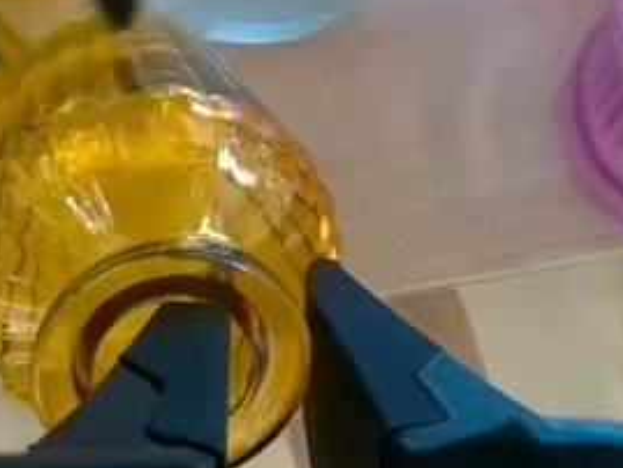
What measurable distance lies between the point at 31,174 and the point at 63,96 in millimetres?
15

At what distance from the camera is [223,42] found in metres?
0.218

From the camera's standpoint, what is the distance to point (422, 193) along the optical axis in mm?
207

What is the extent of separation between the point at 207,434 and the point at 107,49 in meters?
0.081

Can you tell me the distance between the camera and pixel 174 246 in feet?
0.326

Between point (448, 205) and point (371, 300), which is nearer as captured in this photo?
point (371, 300)

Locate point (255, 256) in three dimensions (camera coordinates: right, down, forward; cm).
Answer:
(-0.8, 0.3, 10.5)

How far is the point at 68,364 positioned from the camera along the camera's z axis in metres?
0.097

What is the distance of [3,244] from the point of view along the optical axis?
10.5 centimetres

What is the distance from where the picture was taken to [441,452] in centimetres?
6.2

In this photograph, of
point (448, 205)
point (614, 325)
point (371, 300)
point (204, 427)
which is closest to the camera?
point (204, 427)

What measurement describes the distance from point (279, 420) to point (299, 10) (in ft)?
0.473

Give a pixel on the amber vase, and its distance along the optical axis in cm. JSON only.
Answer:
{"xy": [137, 225], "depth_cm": 10.2}

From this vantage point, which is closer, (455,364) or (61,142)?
(455,364)

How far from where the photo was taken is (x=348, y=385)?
0.079 m

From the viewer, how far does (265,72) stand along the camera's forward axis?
218 mm

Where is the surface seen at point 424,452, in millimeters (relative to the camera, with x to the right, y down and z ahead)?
(9, 17, 63)
